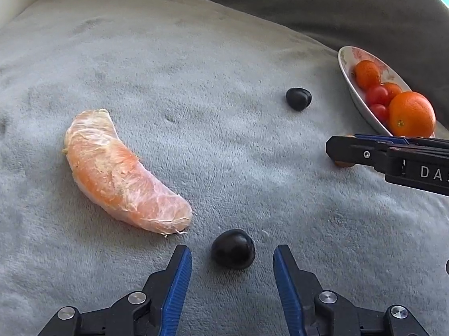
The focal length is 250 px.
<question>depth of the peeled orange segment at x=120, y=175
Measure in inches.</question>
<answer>4.7 in</answer>
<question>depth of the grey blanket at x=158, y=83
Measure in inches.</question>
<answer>7.1 in</answer>
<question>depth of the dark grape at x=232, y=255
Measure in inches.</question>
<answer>4.8 in</answer>
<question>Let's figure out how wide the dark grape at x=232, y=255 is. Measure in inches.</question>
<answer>0.9 in</answer>
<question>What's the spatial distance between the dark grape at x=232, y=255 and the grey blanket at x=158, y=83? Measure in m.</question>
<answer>0.147 m</answer>
